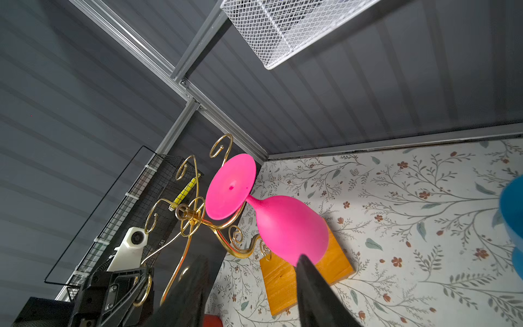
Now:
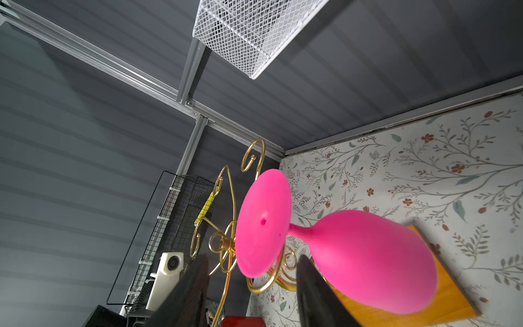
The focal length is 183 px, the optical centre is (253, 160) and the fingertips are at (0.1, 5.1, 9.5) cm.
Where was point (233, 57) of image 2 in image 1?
[255, 38]
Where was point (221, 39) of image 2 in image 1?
[249, 14]
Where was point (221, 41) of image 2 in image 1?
[247, 16]
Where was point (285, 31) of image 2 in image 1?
[315, 28]
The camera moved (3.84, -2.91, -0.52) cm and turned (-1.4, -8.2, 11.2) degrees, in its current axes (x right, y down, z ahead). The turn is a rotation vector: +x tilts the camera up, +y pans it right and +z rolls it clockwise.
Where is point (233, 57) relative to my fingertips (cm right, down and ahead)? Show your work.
In image 1: (255, 38)
Lens distortion: small, but non-square pixels can throw off triangulation
Estimated depth ≈ 26.8 cm
Right of the camera ≈ -2.9 cm
Down from the camera ≈ -14.0 cm
Offset = (right, down, depth) − fingertips = (-2.9, -14.0, 26.8) − (0.1, 5.1, 9.5) = (-3.0, -19.1, 17.3) cm
Is that point where the fingertips would close? no
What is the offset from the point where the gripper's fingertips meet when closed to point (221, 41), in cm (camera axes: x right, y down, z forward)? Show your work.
In image 1: (247, 16)
Lens distortion: small, but non-square pixels can throw off triangulation
Estimated depth ≈ 24.9 cm
Right of the camera ≈ -4.4 cm
Down from the camera ≈ -15.2 cm
Offset = (right, down, depth) − fingertips = (-4.4, -15.2, 24.9) − (0.1, 5.1, 9.5) = (-4.5, -20.3, 15.4) cm
Is that point where the fingertips would close? no
